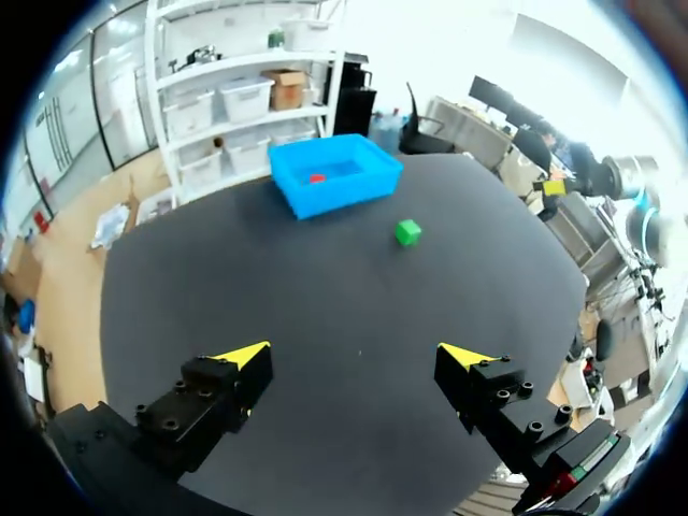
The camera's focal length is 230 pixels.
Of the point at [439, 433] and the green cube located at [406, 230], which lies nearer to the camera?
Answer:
It's the point at [439, 433].
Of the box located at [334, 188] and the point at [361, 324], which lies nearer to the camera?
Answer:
It's the point at [361, 324].
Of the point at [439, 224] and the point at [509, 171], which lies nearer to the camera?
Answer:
It's the point at [439, 224].
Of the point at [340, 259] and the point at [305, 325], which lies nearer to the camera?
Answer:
It's the point at [305, 325].
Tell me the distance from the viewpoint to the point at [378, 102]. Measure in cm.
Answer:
Roughly 181.6 centimetres from the viewpoint.
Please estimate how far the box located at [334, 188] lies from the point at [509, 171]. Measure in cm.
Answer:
Roughly 182.8 centimetres in a straight line.
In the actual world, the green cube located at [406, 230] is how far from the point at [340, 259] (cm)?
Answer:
~12.3 centimetres
